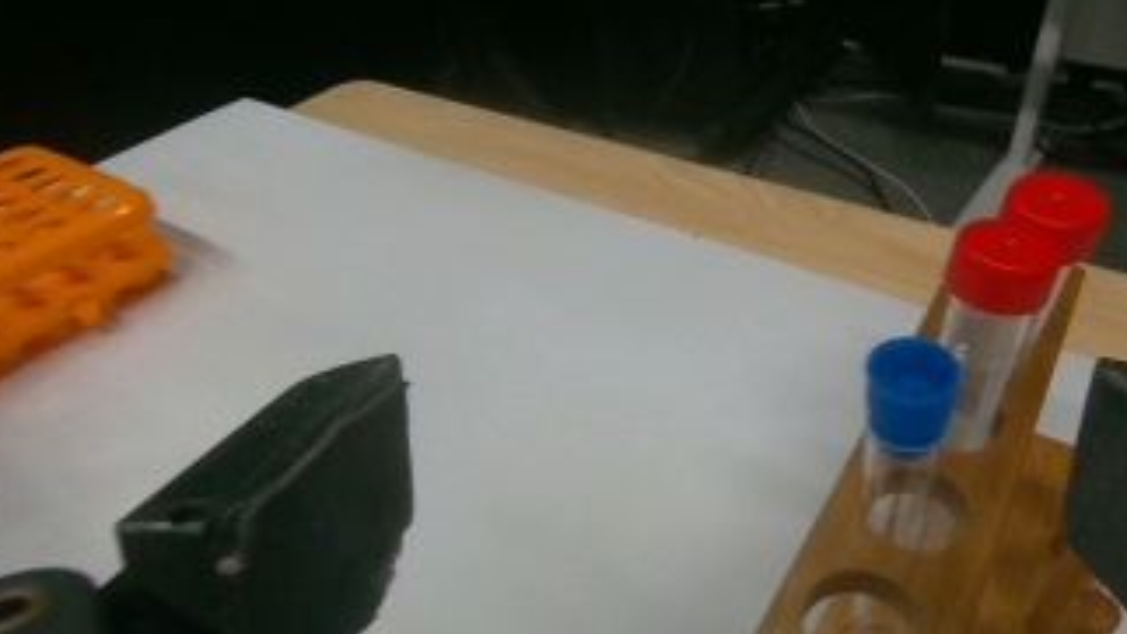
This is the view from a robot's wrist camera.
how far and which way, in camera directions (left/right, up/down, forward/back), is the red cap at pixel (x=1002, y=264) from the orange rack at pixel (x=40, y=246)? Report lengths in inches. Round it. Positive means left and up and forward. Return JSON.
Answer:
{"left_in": -14, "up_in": -1, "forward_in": -8}
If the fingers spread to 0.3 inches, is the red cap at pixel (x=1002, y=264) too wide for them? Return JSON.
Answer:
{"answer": true}
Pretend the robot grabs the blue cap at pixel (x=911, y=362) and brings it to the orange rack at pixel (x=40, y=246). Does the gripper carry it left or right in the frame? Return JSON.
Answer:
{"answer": "left"}
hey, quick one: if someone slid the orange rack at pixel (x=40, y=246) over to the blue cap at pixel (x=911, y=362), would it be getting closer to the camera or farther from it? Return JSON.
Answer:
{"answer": "closer"}
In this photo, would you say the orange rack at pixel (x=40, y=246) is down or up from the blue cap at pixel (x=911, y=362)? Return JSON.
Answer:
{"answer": "up"}
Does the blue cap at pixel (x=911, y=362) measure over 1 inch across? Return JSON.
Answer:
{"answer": false}
